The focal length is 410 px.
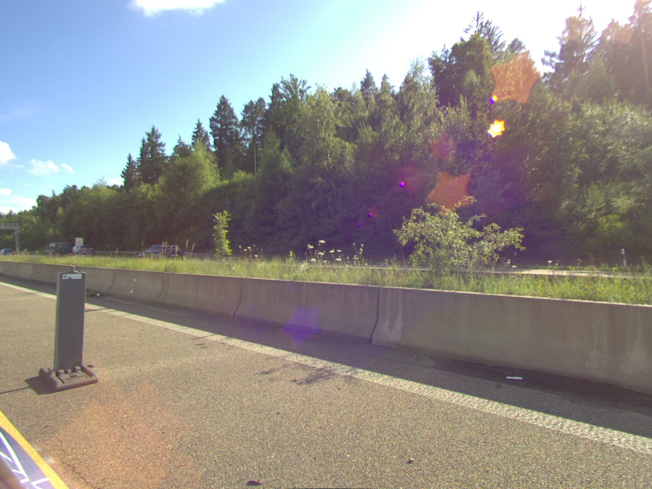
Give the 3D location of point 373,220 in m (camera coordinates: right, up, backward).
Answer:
(3.97, 1.92, -33.90)

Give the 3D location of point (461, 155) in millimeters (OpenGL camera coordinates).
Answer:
(8961, 5765, -26813)

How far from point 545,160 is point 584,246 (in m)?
6.46

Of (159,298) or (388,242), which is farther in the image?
(388,242)

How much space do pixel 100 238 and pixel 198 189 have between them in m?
38.4

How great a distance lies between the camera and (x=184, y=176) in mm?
52879

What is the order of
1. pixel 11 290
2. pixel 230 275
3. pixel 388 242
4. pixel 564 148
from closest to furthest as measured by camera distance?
pixel 230 275
pixel 11 290
pixel 564 148
pixel 388 242

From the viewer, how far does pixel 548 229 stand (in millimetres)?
25686

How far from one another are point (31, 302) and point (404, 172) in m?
24.1

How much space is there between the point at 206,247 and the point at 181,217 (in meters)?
4.86

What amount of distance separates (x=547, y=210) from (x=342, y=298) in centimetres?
2355

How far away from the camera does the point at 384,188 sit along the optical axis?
30542 millimetres

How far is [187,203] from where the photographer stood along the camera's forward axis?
51.6 m

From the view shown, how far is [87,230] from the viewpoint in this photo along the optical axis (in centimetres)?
7537

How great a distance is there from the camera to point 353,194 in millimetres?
33491

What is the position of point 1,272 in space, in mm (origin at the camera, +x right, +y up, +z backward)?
(-20163, -1651, -25489)

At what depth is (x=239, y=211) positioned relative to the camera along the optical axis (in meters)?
46.3

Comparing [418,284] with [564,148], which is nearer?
[418,284]

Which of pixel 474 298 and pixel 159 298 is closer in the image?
pixel 474 298

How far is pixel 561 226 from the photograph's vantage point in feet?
81.7

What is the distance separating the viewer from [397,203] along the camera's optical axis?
98.0ft

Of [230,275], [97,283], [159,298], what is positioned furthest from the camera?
[97,283]

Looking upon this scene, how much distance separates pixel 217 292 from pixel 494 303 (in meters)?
6.07
